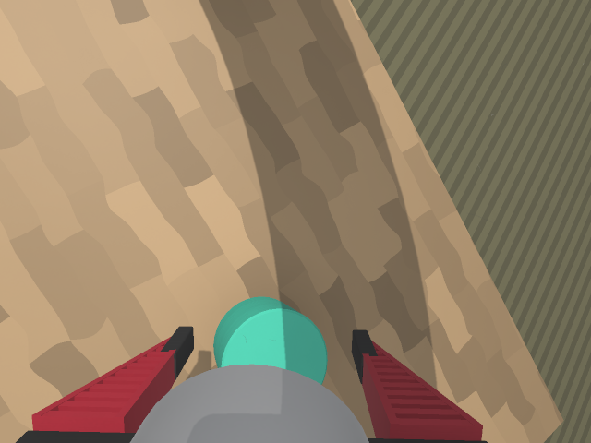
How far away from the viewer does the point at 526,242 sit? 0.280 m
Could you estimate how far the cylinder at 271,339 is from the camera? 0.172 m
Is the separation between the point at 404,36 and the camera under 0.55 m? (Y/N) Y
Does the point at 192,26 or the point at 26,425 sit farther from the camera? The point at 192,26
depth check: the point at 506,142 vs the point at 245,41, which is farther The point at 506,142
